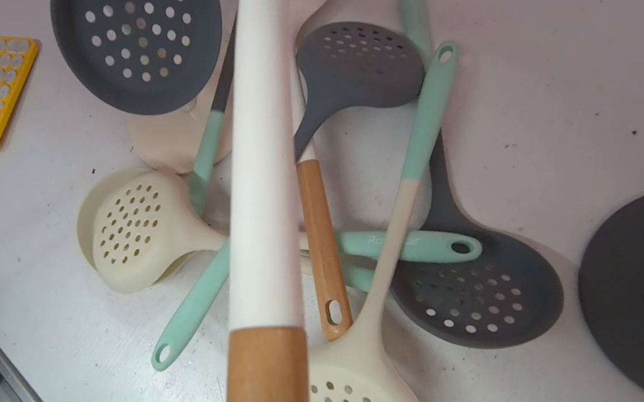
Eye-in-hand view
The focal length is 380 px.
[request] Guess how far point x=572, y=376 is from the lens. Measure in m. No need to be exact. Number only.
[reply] 0.28
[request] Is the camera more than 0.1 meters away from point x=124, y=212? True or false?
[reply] true
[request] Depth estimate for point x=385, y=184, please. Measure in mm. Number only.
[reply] 342
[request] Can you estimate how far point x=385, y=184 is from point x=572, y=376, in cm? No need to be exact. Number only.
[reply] 18
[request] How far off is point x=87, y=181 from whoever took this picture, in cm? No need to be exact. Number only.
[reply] 38
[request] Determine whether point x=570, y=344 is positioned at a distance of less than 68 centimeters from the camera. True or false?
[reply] true
